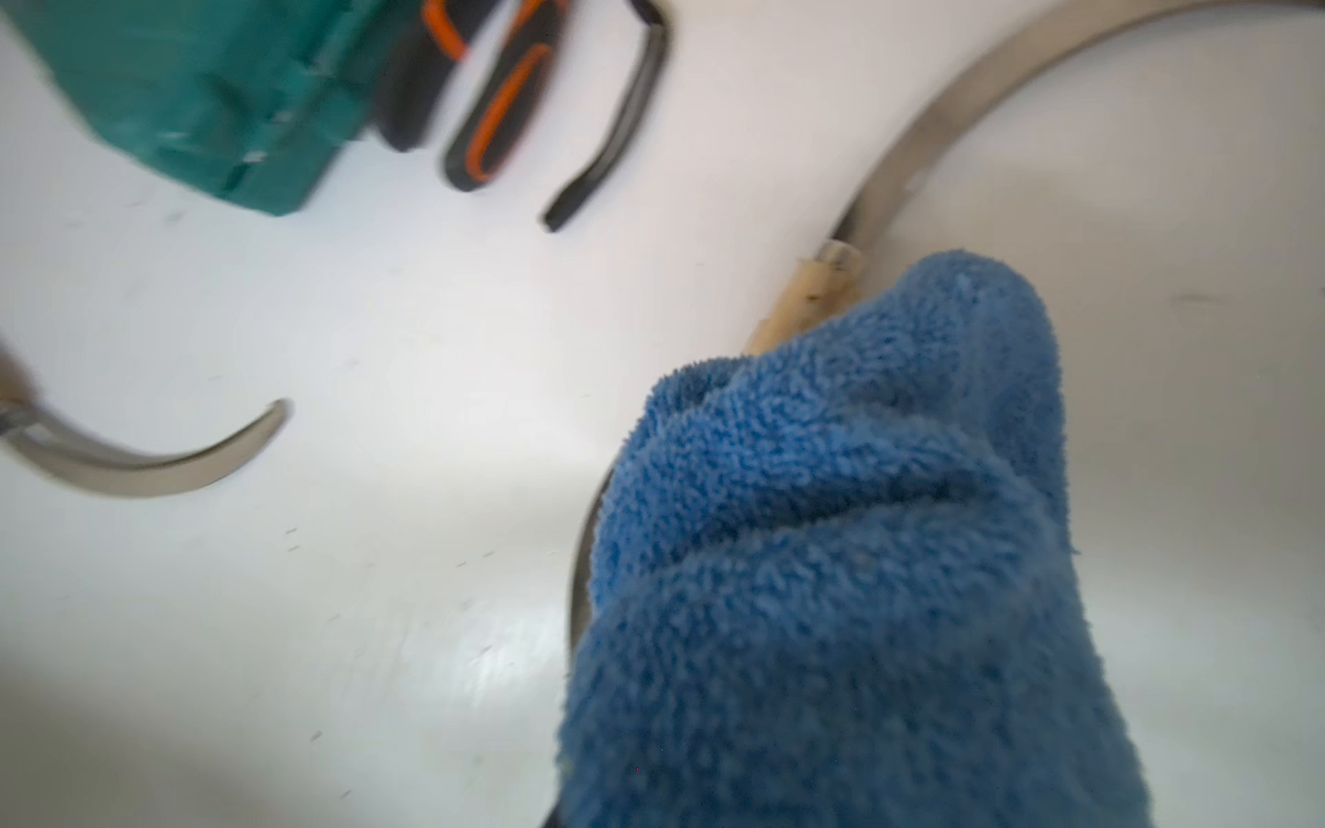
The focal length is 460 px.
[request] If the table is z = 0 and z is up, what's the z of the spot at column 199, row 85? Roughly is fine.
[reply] ~5 cm
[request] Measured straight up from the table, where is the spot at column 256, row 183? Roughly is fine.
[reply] ~2 cm
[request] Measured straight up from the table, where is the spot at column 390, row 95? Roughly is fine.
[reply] ~2 cm
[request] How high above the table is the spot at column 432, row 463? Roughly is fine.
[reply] ~0 cm
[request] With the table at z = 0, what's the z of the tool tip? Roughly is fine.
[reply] ~7 cm
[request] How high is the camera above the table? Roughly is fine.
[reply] ~17 cm
